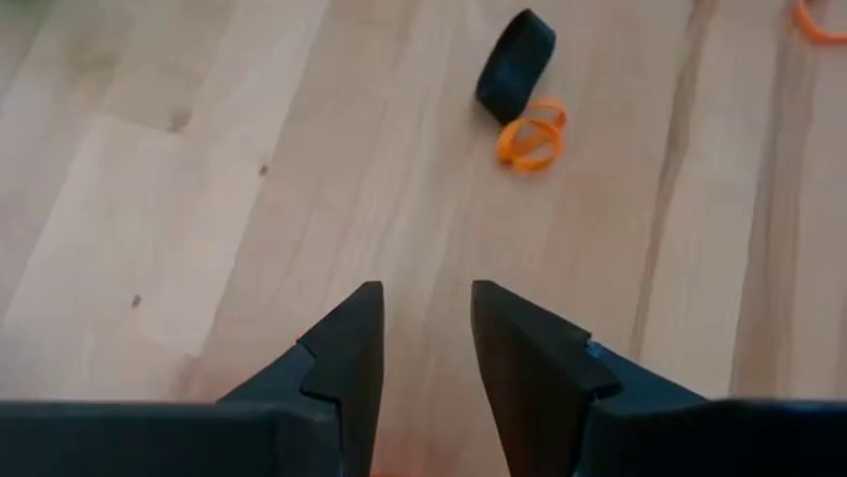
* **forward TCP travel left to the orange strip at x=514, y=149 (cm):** 12.9
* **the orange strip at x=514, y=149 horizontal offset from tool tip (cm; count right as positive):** +5.2
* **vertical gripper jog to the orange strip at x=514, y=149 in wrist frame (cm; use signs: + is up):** +1.3
